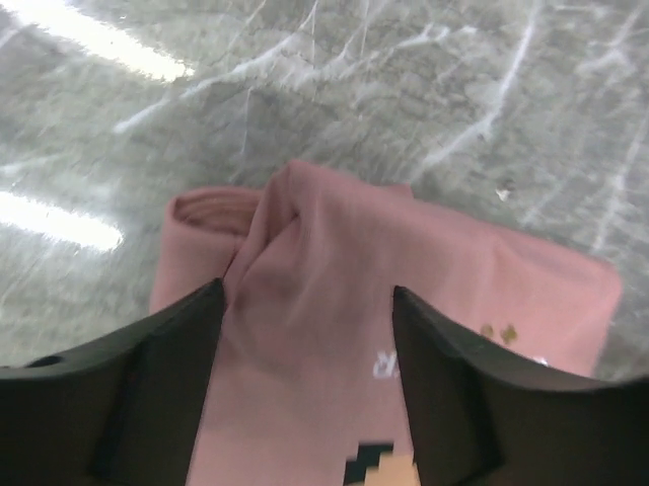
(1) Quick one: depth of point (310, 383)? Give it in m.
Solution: ~0.177 m.
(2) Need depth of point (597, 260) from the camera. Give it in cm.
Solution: ~24.0 cm.
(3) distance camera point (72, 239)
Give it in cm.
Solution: ~16.4 cm.
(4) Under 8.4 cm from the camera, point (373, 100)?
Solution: No.
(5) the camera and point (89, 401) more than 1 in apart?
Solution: Yes.
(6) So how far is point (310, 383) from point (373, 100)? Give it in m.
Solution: ~0.132 m.
